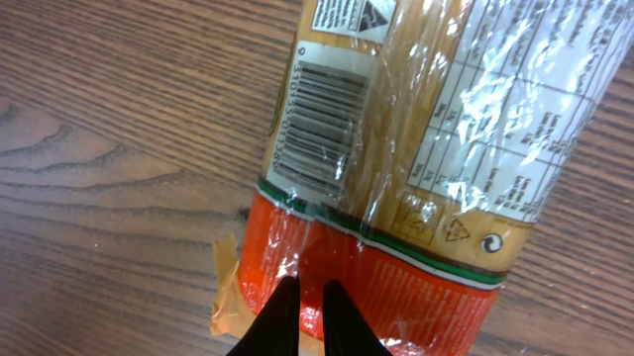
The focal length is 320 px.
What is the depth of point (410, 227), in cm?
8.0
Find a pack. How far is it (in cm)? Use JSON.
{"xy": [416, 148], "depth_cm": 7.7}
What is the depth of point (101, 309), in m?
0.163
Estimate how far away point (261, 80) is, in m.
0.123
